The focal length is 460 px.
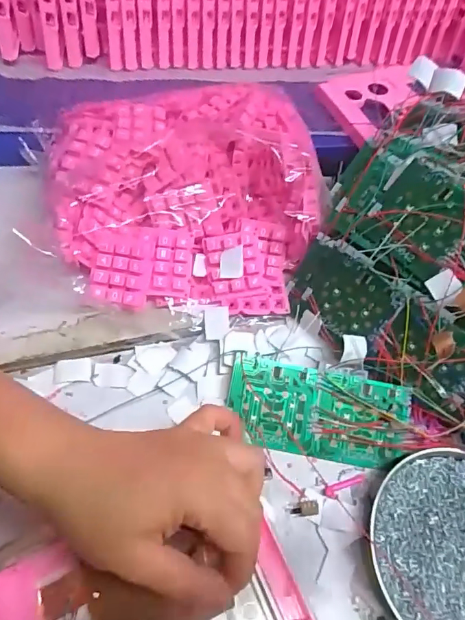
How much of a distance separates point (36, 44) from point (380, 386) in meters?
0.547

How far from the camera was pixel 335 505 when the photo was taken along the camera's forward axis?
13.20 inches

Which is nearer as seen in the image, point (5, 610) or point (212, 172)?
point (5, 610)

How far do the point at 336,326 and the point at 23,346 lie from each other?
0.257 metres

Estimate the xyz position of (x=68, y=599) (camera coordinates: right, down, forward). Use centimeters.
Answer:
(-9.6, 16.9, 26.7)

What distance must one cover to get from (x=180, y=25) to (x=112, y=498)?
0.519 meters

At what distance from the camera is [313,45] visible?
574 millimetres

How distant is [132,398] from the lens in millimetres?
367

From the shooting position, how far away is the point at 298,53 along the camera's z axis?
1.926 feet

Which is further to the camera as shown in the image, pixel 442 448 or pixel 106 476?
pixel 442 448

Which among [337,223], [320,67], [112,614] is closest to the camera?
[112,614]

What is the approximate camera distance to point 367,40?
575mm

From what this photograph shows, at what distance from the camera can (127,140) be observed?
0.378 metres

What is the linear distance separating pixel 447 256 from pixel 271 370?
0.532 feet

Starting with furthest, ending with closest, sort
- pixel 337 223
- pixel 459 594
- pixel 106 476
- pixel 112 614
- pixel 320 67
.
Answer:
pixel 320 67
pixel 337 223
pixel 459 594
pixel 112 614
pixel 106 476

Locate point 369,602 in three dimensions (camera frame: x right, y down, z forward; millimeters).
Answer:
(93, 198, 309)

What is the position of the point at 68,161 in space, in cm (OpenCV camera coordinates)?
(-13.4, -12.1, 37.1)

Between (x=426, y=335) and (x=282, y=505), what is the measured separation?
0.169m

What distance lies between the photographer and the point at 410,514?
332 mm

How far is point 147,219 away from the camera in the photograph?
39.2 centimetres

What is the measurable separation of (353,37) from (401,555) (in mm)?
571

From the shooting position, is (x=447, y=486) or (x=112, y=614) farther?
(x=447, y=486)

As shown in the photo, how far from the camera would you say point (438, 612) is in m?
0.295
